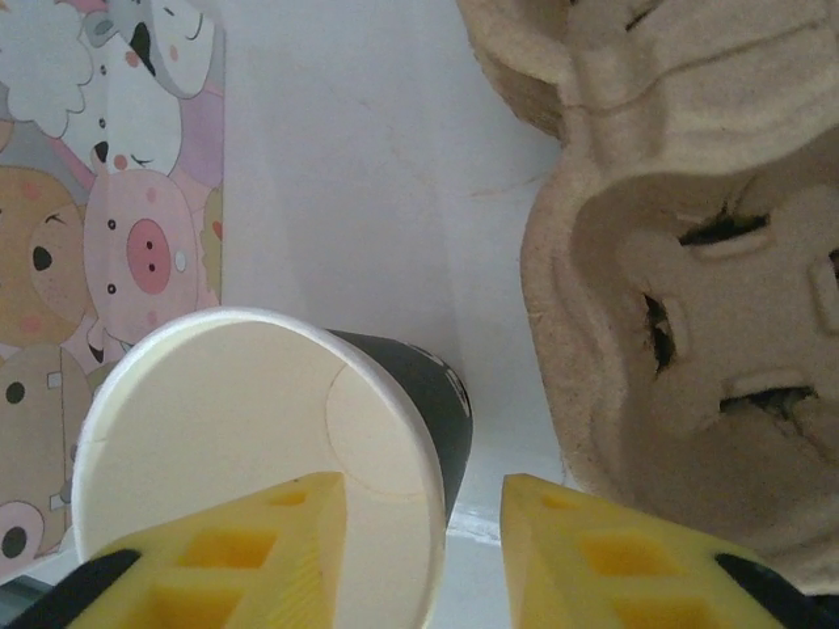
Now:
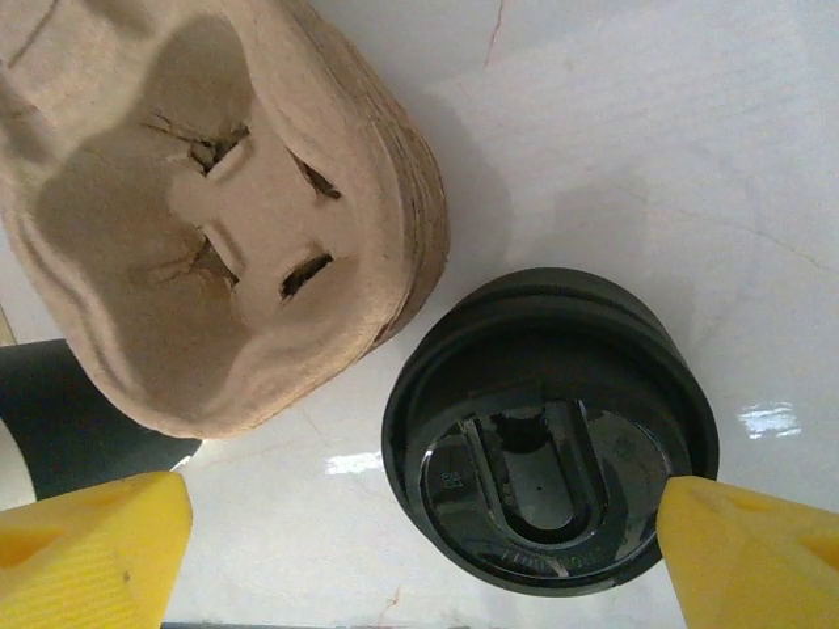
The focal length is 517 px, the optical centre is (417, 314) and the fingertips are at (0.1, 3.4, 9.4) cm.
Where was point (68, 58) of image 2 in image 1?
[773, 96]
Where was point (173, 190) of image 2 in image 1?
[627, 242]
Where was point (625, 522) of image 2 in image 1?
out of view
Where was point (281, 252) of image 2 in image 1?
[747, 361]
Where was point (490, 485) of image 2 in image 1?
out of view
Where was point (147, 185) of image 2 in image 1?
[618, 229]
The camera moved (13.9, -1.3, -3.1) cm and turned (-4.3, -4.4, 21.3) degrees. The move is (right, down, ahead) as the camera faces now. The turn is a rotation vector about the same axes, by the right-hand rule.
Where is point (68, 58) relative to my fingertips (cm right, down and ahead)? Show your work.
Match in image 1: (773, 96)
Lens distortion: small
With the camera's turn undone = (773, 96) rotated by (4.3, 4.4, -21.3) degrees = (728, -100)
Shift in x = 728 - 68 = 660 px
Pixels from centre = 728 - 417 = 311 px
Depth = (focal length · move right - pixels from centre · move ahead) / shift = (517 · 13.9 - 311 · (-3.1)) / 660 = (7186.3 - (-964.1)) / 660 = 8150.4 / 660 = 12.3 cm
Right of the camera = (x - centre x) · depth / focal length = (68 - 417) · 12.3 / 517 = -8.3 cm
Down from the camera = (y - centre y) · depth / focal length = (58 - 314) · 12.3 / 517 = -6.1 cm
Offset = (right, down, depth) - fingertips = (-8.3, -6.1, 12.3) - (0.1, 3.4, 9.4) = (-8.4, -9.5, 2.9) cm
Between the fingers? no
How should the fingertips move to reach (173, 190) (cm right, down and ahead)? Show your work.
Match in image 1: (627, 242)
Lens distortion: small
With the camera's turn undone = (627, 242) rotated by (4.3, 4.4, -21.3) degrees = (628, 117)
Shift in x = 628 - 173 = 455 px
Pixels from centre = 628 - 417 = 211 px
Depth = (focal length · move right - pixels from centre · move ahead) / shift = (517 · 13.9 - 211 · (-3.1)) / 455 = (7186.3 - (-654.1)) / 455 = 7840.4 / 455 = 17.2 cm
Right of the camera = (x - centre x) · depth / focal length = (173 - 417) · 17.2 / 517 = -8.1 cm
Down from the camera = (y - centre y) · depth / focal length = (190 - 314) · 17.2 / 517 = -4.1 cm
Offset = (right, down, depth) - fingertips = (-8.1, -4.1, 17.2) - (0.1, 3.4, 9.4) = (-8.2, -7.5, 7.8) cm
Between the fingers? no
